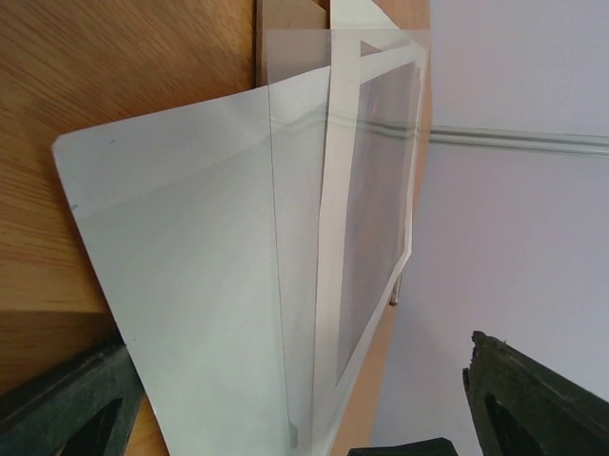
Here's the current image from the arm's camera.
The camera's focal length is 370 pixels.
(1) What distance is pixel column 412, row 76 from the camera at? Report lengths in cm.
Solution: 41.2 cm, roughly.
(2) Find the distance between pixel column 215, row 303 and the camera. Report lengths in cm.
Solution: Estimated at 12.7 cm.
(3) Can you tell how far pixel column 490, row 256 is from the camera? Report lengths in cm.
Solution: It's about 69.8 cm away.
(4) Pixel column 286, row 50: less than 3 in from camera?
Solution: Nope.
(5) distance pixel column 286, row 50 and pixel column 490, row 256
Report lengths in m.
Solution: ~0.674 m
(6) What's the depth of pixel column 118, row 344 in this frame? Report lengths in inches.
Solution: That's 3.3 in.
